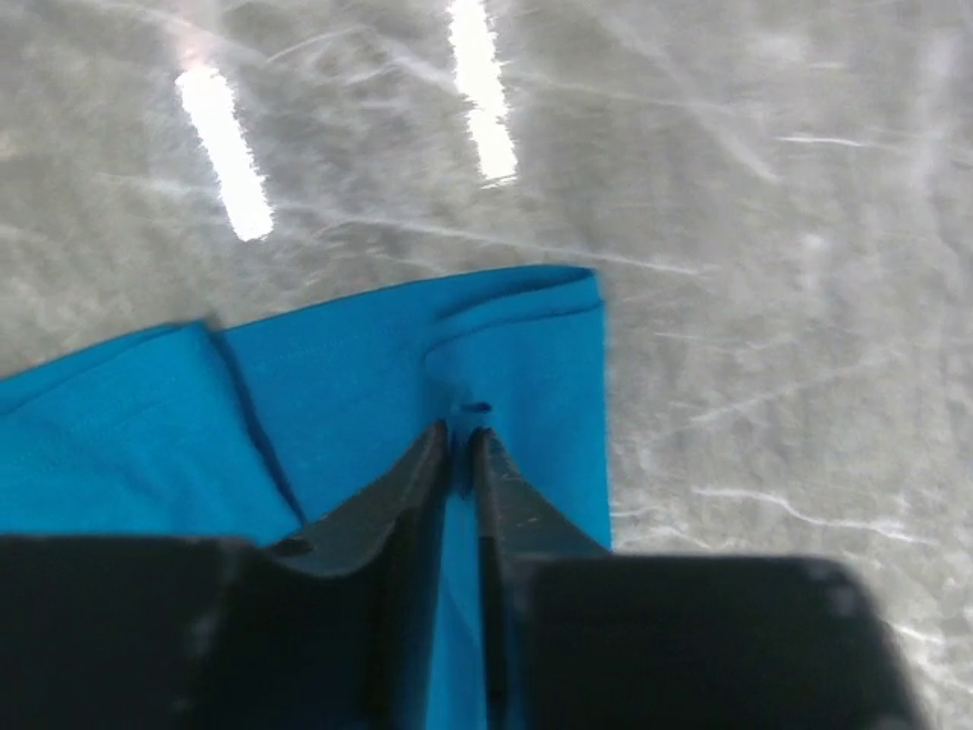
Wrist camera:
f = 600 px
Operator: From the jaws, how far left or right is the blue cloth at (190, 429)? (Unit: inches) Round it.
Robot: left by 4 inches
